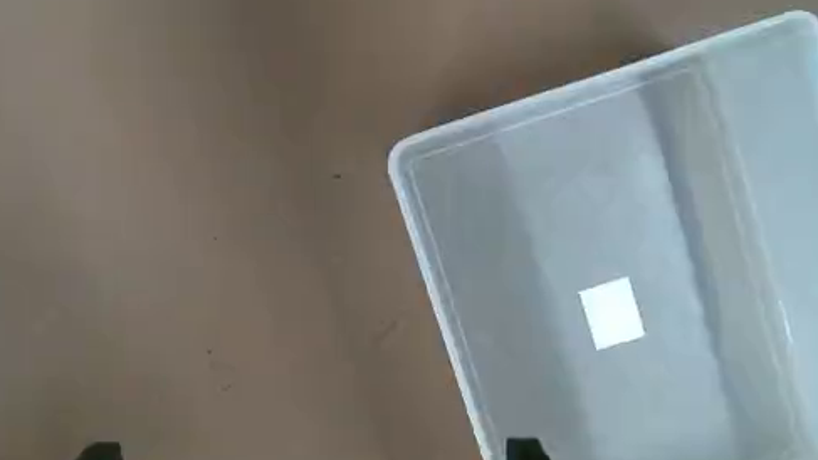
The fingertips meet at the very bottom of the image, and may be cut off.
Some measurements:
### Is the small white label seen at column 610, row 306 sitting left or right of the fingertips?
Easy: right.

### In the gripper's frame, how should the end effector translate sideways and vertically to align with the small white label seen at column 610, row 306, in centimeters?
You'd move 18.6 centimeters to the right and 4.4 centimeters down.

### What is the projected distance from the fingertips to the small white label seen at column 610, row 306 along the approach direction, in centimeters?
The small white label seen at column 610, row 306: 29.8 centimeters.

